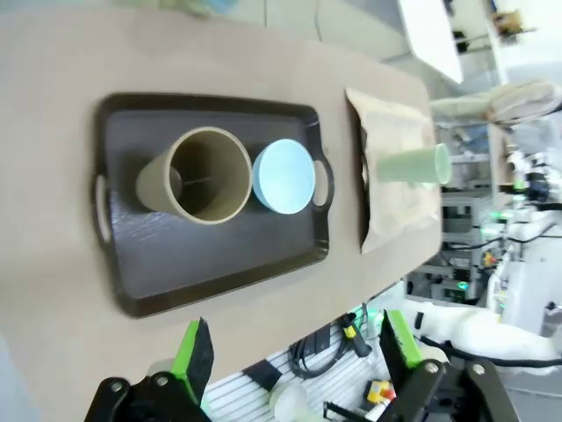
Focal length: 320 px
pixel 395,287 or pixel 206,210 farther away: pixel 395,287
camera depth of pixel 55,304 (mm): 318
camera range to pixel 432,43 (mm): 1065
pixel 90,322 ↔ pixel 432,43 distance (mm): 1410
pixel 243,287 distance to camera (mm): 472
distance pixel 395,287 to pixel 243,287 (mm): 784
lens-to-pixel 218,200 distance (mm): 337
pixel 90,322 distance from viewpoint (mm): 347
